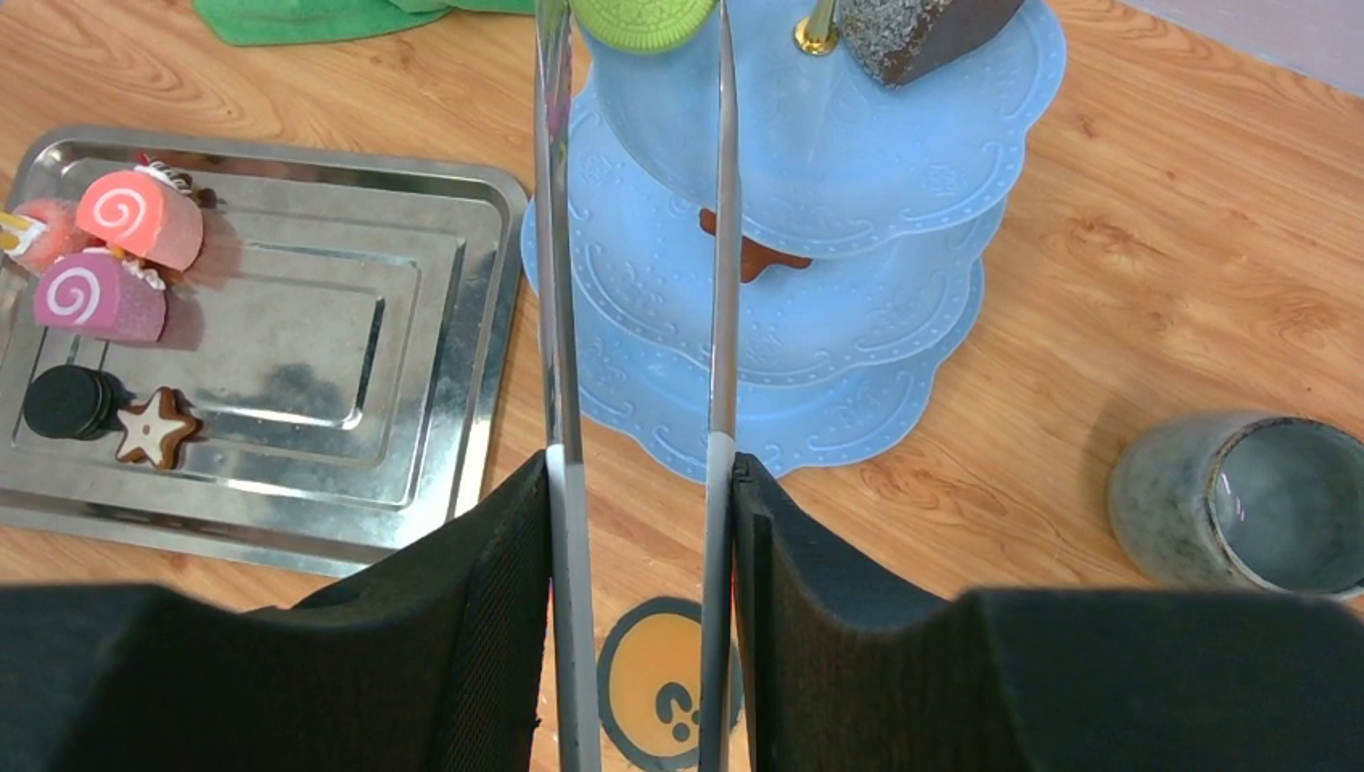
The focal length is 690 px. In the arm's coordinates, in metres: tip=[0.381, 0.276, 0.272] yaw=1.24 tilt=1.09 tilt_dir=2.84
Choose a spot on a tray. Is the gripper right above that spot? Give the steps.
Tray: at (328, 353)
Going straight down, the gripper lands at: (691, 513)
Offset right in the picture ~ -0.226 m
Offset up in the picture ~ 0.097 m
Picture right, in the arm's axes = (cos(yaw), sin(yaw)) = (cos(1.24), sin(1.24)) = (0.325, 0.946)
Picture up, in the arm's axes = (-sin(yaw), cos(yaw)) = (-0.946, 0.325)
Move = offset right * picture right + offset up * picture up = -0.226 * (0.325, 0.946) + 0.097 * (-0.946, 0.325) = (-0.165, -0.182) m
Target = tip + move = (0.381, 0.276) + (-0.165, -0.182) = (0.216, 0.094) m
Distance to move = sqrt((-0.165)**2 + (-0.182)**2) = 0.246 m
Lined up (within 0.02 m)? 0.246 >= 0.02, so no
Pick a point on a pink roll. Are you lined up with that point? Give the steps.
Pink roll: at (102, 298)
Going straight down, the gripper lands at: (691, 513)
Offset right in the picture ~ -0.347 m
Offset up in the picture ~ 0.122 m
Picture right, in the arm's axes = (cos(yaw), sin(yaw)) = (cos(1.24), sin(1.24)) = (0.325, 0.946)
Picture up, in the arm's axes = (-sin(yaw), cos(yaw)) = (-0.946, 0.325)
Move = offset right * picture right + offset up * picture up = -0.347 * (0.325, 0.946) + 0.122 * (-0.946, 0.325) = (-0.228, -0.289) m
Target = tip + move = (0.381, 0.276) + (-0.228, -0.289) = (0.153, -0.013) m
Distance to move = sqrt((-0.228)**2 + (-0.289)**2) = 0.368 m
Lined up (within 0.02 m)? 0.368 >= 0.02, so no
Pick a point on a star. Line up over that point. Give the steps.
Star: at (158, 427)
Going straight down, the gripper lands at: (691, 513)
Offset right in the picture ~ -0.322 m
Offset up in the picture ~ 0.049 m
Picture right, in the arm's axes = (cos(yaw), sin(yaw)) = (cos(1.24), sin(1.24)) = (0.325, 0.946)
Picture up, in the arm's axes = (-sin(yaw), cos(yaw)) = (-0.946, 0.325)
Move = offset right * picture right + offset up * picture up = -0.322 * (0.325, 0.946) + 0.049 * (-0.946, 0.325) = (-0.151, -0.289) m
Target = tip + move = (0.381, 0.276) + (-0.151, -0.289) = (0.230, -0.013) m
Distance to move = sqrt((-0.151)**2 + (-0.289)**2) = 0.326 m
Lined up to begin with (within 0.02 m)? 0.326 >= 0.02, so no
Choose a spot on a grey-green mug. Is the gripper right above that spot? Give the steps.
Grey-green mug: at (1237, 481)
Going straight down, the gripper lands at: (691, 513)
Offset right in the picture ~ 0.293 m
Offset up in the picture ~ 0.016 m
Picture right, in the arm's axes = (cos(yaw), sin(yaw)) = (cos(1.24), sin(1.24)) = (0.325, 0.946)
Picture up, in the arm's axes = (-sin(yaw), cos(yaw)) = (-0.946, 0.325)
Move = offset right * picture right + offset up * picture up = 0.293 * (0.325, 0.946) + 0.016 * (-0.946, 0.325) = (0.080, 0.282) m
Target = tip + move = (0.381, 0.276) + (0.080, 0.282) = (0.461, 0.558) m
Distance to move = sqrt(0.080**2 + 0.282**2) = 0.293 m
Lined up (within 0.02 m)? 0.293 >= 0.02, so no
